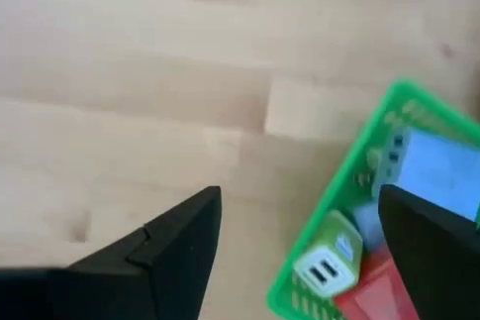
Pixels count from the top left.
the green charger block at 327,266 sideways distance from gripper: Right 1.9 cm
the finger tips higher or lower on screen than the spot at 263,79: Lower
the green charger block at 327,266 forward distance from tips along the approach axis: 5.2 cm
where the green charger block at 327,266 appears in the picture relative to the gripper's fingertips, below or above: Below
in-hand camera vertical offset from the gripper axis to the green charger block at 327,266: Down 7.3 cm
